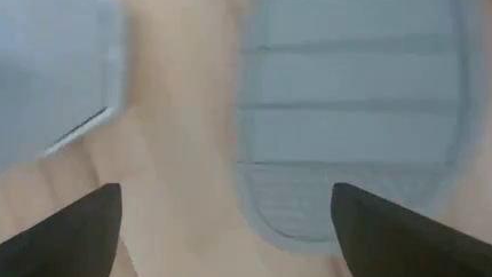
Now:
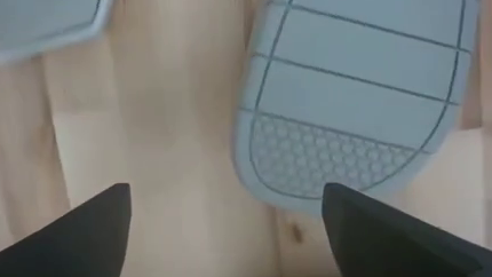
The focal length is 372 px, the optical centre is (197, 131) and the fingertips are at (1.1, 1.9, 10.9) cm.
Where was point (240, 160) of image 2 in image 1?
[247, 212]
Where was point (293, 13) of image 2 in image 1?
[260, 57]
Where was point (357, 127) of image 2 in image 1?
[362, 155]
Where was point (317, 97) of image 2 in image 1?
[308, 135]
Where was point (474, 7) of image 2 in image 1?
out of view
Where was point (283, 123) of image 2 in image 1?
[279, 168]
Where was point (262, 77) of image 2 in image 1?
[242, 127]
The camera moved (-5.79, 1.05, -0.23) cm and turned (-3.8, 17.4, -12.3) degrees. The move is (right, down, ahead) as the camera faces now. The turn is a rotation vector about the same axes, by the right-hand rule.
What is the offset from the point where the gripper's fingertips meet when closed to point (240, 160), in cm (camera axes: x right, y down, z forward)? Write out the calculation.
In image 1: (247, 212)
Lens distortion: small
With the camera's turn undone = (247, 212) rotated by (3.8, -17.4, 12.3) degrees = (118, 184)
Shift in x = 118 - 240 = -122 px
Pixels from centre = 118 - 197 = -79 px
Depth = (focal length × move right - pixels from centre × move ahead) / shift = (372 × (-5.79) - (-79) × (-0.23)) / (-122) = (-2153.88 - 18.17) / (-122) = -2172.05 / (-122) = 17.8 cm
Right of the camera = (x - centre x) × depth / focal length = (240 - 197) × 17.8 / 372 = 2.1 cm
Down from the camera = (y - centre y) × depth / focal length = (160 - 131) × 17.8 / 372 = 1.4 cm
From the fingertips = (right, down, depth) - fingertips = (2.1, 1.4, 17.8) - (1.1, 1.9, 10.9) = (1.0, -0.5, 6.9) cm
Would the fingertips close on that exact spot? no
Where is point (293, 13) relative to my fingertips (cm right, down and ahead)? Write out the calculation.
In image 1: (260, 57)
Lens distortion: small
With the camera's turn undone = (260, 57) rotated by (3.8, -17.4, 12.3) degrees = (164, 35)
Shift in x = 164 - 293 = -129 px
Pixels from centre = 164 - 197 = -33 px
Depth = (focal length × move right - pixels from centre × move ahead) / shift = (372 × (-5.79) - (-33) × (-0.23)) / (-129) = (-2153.88 - 7.59) / (-129) = -2161.47 / (-129) = 16.8 cm
Right of the camera = (x - centre x) × depth / focal length = (293 - 197) × 16.8 / 372 = 4.3 cm
Down from the camera = (y - centre y) × depth / focal length = (13 - 131) × 16.8 / 372 = -5.3 cm
From the fingertips = (right, down, depth) - fingertips = (4.3, -5.3, 16.8) - (1.1, 1.9, 10.9) = (3.2, -7.2, 5.9) cm
Would the fingertips close on that exact spot? no
